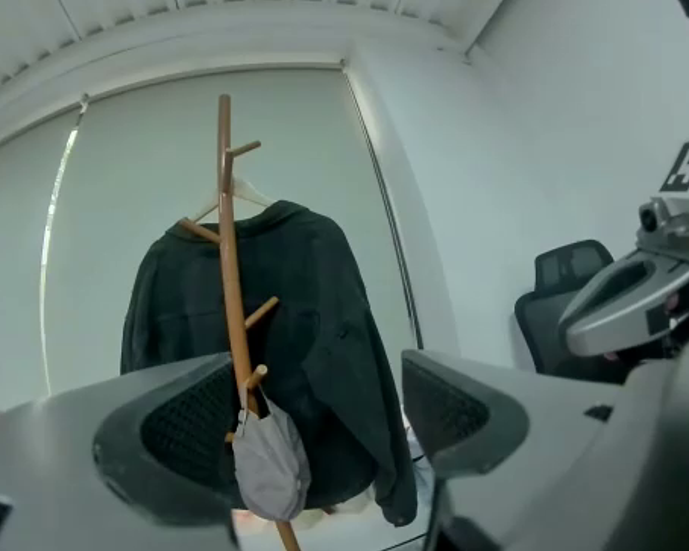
| the black jacket @ 328,334 depth value | 15.1 inches |
| the coat stand @ 226,196 camera distance | 17.3 inches |
| range to the surface at 460,318 | 33.3 inches |
| real distance the black jacket @ 328,334 to the surface at 460,318 | 26.1 inches |
| camera-to-surface at 348,216 distance | 41.8 inches |
